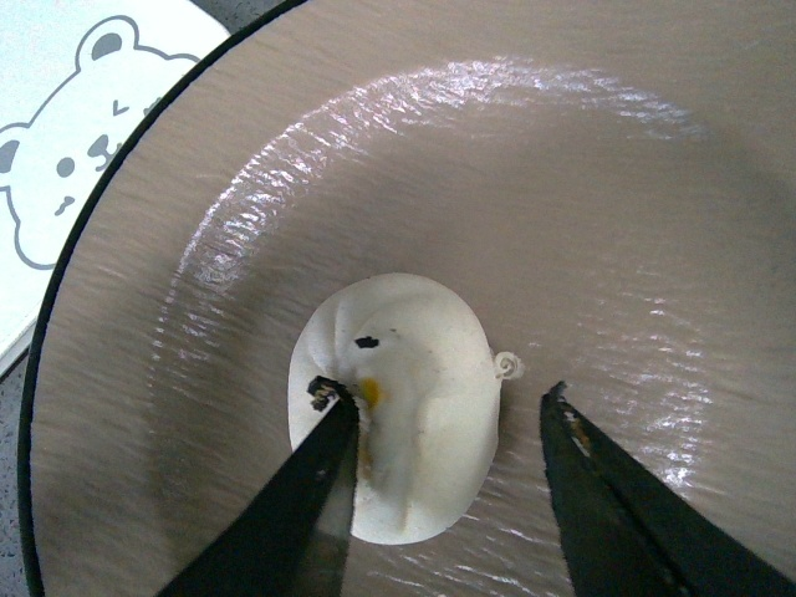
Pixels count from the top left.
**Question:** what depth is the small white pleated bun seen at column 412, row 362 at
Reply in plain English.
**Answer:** Approximately 0.09 m.

